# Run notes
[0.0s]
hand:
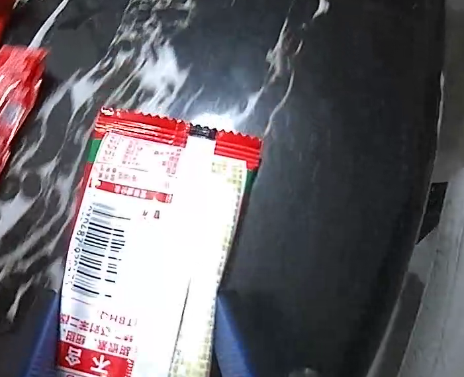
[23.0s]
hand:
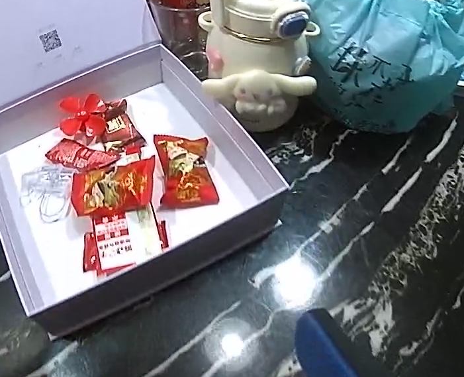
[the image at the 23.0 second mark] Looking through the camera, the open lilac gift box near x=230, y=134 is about 37.4 centimeters away.
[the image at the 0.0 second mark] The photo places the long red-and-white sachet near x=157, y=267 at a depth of 11.9 centimeters.
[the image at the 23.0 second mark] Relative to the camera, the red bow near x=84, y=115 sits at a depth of 39.4 centimeters.
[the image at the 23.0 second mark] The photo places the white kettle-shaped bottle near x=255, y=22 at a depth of 31.6 centimeters.
